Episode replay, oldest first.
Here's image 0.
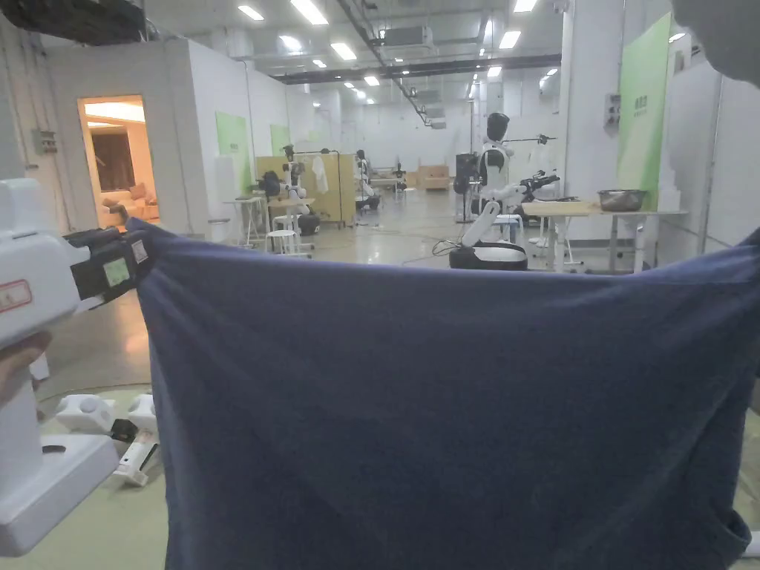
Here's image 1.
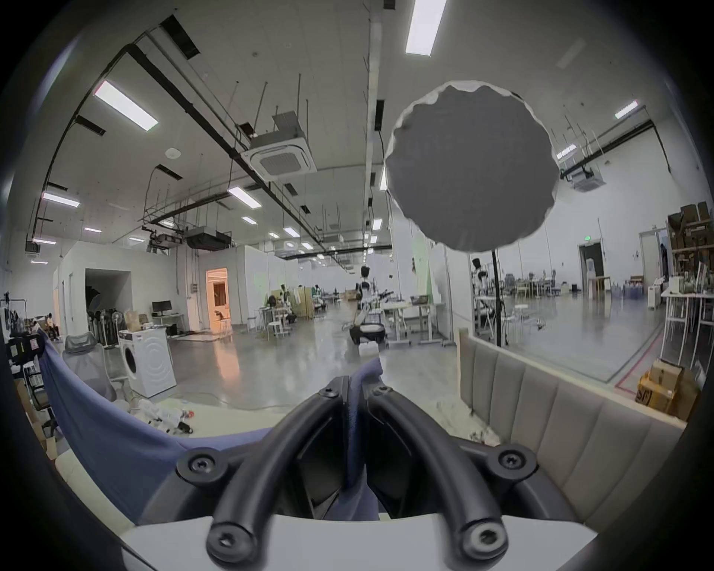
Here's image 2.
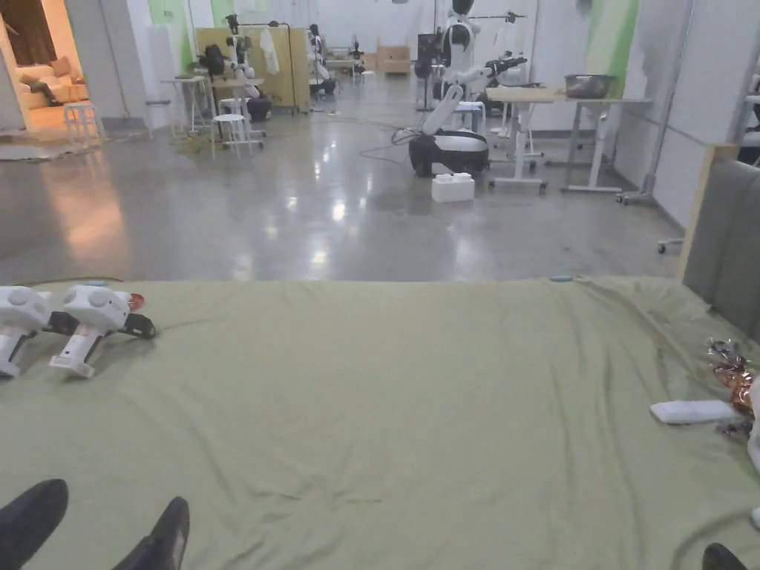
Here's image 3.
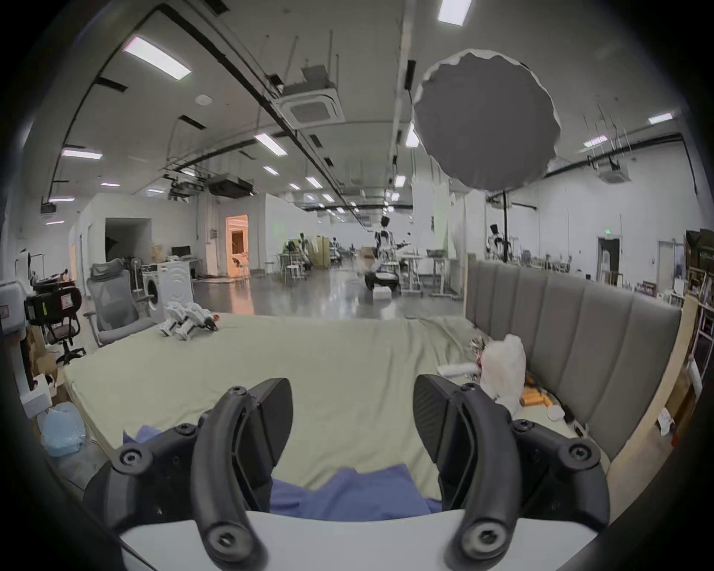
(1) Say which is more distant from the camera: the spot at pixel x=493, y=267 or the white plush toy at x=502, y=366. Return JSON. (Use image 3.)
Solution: {"estimate": "spot at pixel x=493, y=267"}
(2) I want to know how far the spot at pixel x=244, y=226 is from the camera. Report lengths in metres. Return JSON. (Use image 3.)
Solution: {"estimate_m": 7.27}
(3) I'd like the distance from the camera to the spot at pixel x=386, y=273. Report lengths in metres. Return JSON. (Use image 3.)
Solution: {"estimate_m": 4.37}
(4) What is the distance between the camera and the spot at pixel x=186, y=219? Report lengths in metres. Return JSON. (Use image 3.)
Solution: {"estimate_m": 6.22}
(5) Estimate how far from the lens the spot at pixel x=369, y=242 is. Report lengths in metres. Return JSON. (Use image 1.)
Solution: {"estimate_m": 8.14}
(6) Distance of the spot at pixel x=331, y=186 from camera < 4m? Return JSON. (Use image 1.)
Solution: {"estimate": false}
